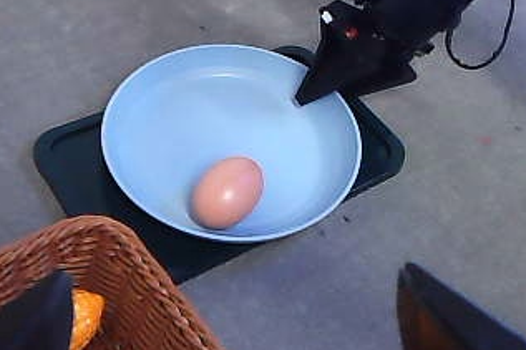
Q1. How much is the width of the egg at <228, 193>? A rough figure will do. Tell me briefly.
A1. My estimate is 62 mm.

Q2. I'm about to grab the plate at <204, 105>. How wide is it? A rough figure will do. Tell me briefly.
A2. Approximately 207 mm.

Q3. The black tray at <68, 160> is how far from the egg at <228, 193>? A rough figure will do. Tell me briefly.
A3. It comes to 133 mm.

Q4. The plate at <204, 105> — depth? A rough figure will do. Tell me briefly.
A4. Roughly 643 mm from the viewpoint.

